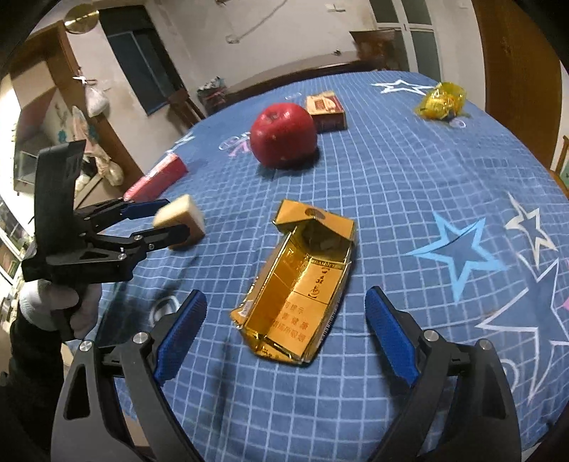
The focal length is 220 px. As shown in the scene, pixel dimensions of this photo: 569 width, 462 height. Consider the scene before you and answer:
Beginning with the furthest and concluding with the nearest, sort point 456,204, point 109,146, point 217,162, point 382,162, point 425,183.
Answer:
point 109,146 > point 217,162 > point 382,162 > point 425,183 > point 456,204

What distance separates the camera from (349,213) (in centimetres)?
17.0

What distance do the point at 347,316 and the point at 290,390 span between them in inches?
2.18

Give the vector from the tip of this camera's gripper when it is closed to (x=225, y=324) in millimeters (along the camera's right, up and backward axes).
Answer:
(-45, -27, -11)

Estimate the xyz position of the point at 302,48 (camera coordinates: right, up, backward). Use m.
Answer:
(0.137, 1.733, -1.483)

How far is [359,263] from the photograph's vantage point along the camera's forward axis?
140 millimetres

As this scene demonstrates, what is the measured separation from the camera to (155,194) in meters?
0.344

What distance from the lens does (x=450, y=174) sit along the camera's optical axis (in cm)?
15.8

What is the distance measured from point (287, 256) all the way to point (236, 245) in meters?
0.074

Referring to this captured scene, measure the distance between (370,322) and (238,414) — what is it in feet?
0.315

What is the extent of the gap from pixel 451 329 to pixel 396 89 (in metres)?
0.465

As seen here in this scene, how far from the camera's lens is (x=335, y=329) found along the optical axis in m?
0.117

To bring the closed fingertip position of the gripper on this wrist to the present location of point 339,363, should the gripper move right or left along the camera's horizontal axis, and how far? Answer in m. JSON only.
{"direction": "right", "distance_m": 0.028}

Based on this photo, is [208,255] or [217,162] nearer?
[208,255]

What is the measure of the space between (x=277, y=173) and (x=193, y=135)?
453mm

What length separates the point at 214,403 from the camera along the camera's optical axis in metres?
0.102

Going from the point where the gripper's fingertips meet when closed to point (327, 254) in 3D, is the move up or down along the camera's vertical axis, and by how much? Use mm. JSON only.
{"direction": "up", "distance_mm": 24}

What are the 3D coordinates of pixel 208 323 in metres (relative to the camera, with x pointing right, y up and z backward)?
(-0.059, -0.066, -0.145)

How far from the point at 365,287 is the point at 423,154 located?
0.162 m

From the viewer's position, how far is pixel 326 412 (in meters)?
0.086

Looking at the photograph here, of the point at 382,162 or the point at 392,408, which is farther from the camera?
the point at 382,162

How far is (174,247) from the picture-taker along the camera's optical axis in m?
0.219

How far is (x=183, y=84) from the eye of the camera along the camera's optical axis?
173.8 centimetres

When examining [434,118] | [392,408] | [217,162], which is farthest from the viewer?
[217,162]

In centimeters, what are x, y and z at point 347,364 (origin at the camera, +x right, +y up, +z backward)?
(3.3, -7.1, -10.1)

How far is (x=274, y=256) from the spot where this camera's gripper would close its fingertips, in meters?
0.025

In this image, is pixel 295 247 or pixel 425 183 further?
pixel 425 183
